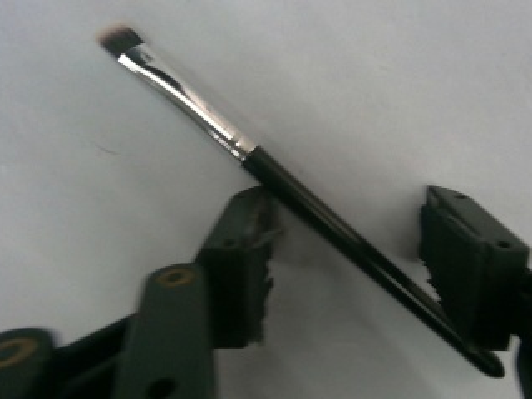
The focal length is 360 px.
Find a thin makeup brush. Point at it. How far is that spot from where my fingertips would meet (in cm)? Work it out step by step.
Where the fingertips would meet: pixel (342, 220), depth ≈ 11.2 cm
Thin makeup brush: pixel (295, 195), depth ≈ 10.3 cm
Forward = object depth − fingertip depth = 10.3 − 11.2 = -0.9 cm
Right of the fingertips ≈ -1.4 cm
Down from the fingertips ≈ -0.8 cm
Straight-line distance = √(forward² + right² + down²) = √((-0.9)² + (-1.4)² + (-0.8)²) = 1.8 cm
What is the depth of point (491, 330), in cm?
7.0
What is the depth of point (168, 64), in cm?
9.7
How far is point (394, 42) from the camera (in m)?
0.10
